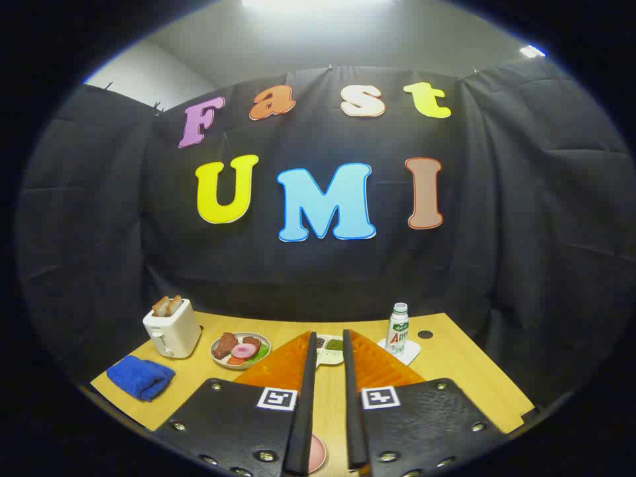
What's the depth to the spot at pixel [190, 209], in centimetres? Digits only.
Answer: 84.1
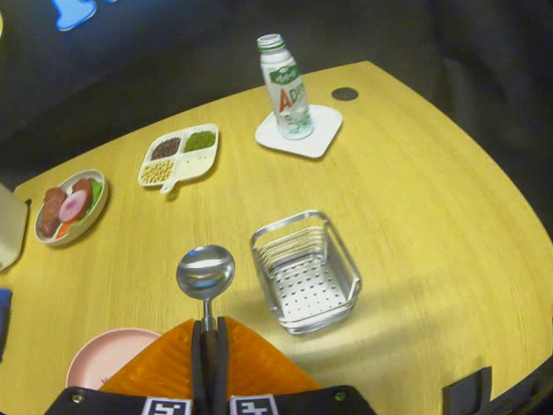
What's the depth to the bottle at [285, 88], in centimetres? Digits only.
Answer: 38.9
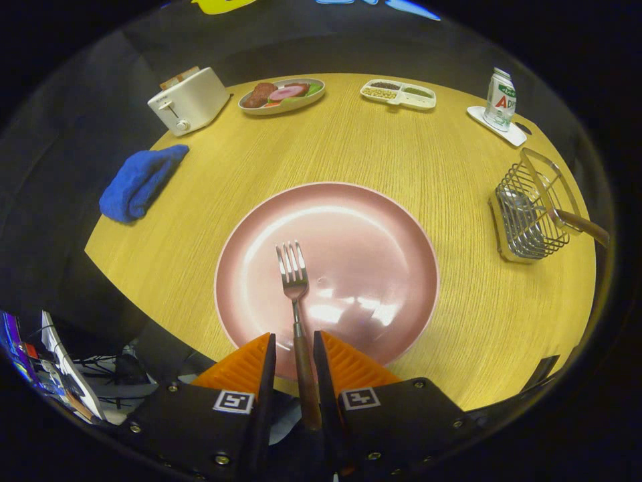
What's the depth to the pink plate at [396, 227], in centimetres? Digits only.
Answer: 18.5
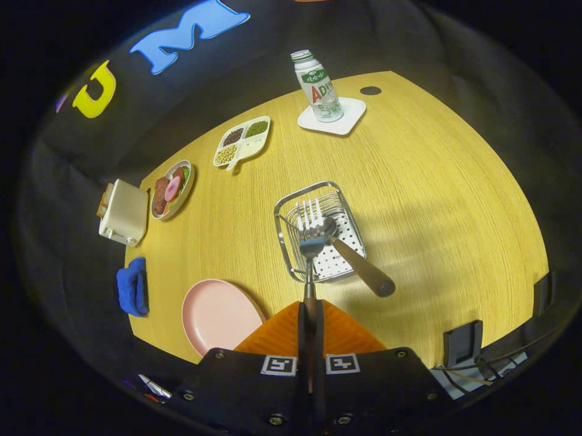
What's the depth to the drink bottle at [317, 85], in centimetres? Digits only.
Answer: 27.3
